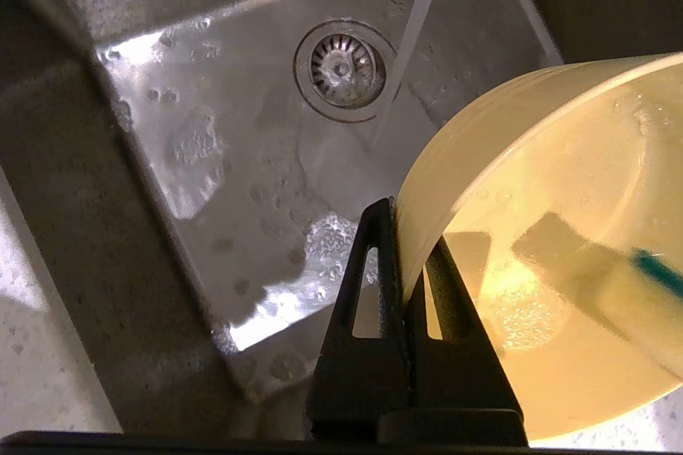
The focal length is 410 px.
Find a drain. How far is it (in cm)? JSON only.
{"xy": [343, 54], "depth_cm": 44.7}
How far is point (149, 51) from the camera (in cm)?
41.9
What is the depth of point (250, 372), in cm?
39.3
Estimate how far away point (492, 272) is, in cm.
17.0
